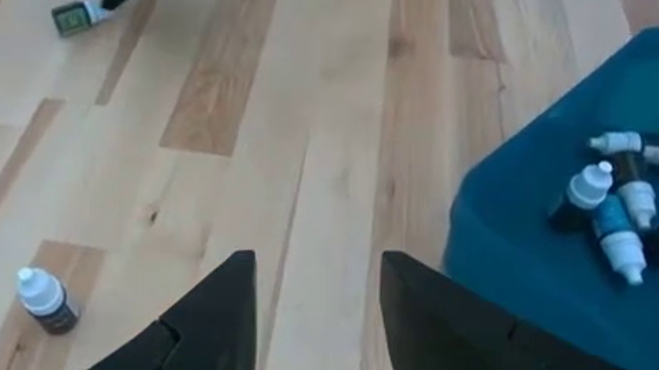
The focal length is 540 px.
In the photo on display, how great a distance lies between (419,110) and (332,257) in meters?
0.124

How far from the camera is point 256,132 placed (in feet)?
1.113

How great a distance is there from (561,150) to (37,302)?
297 mm

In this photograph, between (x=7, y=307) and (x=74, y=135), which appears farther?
(x=74, y=135)

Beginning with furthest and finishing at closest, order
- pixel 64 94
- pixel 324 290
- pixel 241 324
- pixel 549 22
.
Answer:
pixel 549 22
pixel 64 94
pixel 324 290
pixel 241 324

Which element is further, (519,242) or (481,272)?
(519,242)

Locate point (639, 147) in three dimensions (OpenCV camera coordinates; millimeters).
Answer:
(176, -22, 332)

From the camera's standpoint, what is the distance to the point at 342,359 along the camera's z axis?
0.865 ft

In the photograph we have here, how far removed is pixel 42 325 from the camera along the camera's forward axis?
25.0cm

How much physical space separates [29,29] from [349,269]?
0.965 ft

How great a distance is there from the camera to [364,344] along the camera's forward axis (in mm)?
269

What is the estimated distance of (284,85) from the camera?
0.364 metres

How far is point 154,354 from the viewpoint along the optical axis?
6.4 centimetres

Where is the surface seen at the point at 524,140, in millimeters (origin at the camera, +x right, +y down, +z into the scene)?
(95, -22, 280)

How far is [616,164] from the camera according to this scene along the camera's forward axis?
1.079 ft

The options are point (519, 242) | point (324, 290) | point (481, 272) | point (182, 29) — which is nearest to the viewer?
point (481, 272)

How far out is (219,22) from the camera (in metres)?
0.396

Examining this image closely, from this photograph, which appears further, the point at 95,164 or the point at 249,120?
the point at 249,120

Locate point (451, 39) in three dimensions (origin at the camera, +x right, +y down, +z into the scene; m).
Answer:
(0.087, -0.106, 0.405)

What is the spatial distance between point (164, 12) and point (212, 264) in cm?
21.5

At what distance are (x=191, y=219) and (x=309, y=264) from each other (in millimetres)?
71

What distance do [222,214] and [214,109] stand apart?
0.081 m

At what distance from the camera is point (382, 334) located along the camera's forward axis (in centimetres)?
27.3
